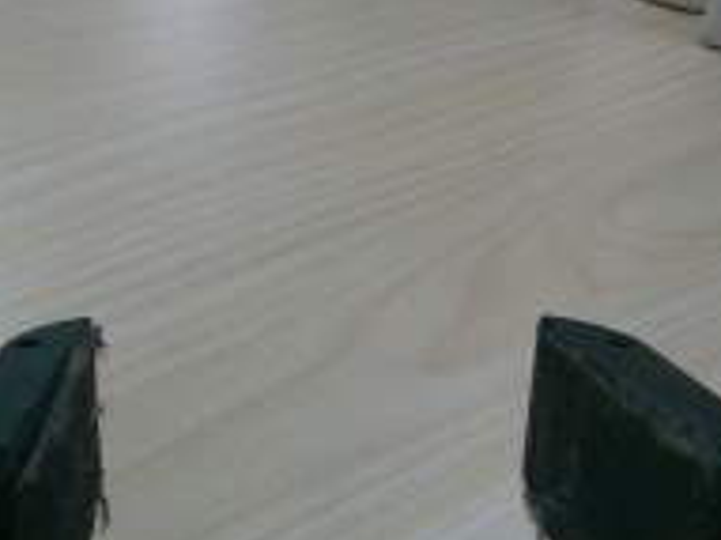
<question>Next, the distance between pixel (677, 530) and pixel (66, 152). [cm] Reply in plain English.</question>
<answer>A straight line from pixel (677, 530) to pixel (66, 152) would be 20.5 cm long.</answer>
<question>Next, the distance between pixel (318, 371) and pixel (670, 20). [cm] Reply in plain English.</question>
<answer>A straight line from pixel (318, 371) to pixel (670, 20) would be 27.5 cm long.</answer>
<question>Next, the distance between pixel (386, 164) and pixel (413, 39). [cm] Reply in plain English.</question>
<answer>A straight line from pixel (386, 164) to pixel (413, 39) would be 9.8 cm long.</answer>
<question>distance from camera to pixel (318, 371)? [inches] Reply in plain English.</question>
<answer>From where the picture was taken, pixel (318, 371) is about 7.1 in away.</answer>
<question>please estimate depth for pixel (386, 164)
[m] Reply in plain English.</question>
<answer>In this image, the depth of pixel (386, 164) is roughly 0.253 m.</answer>
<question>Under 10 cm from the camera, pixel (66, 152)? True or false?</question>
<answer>False.</answer>
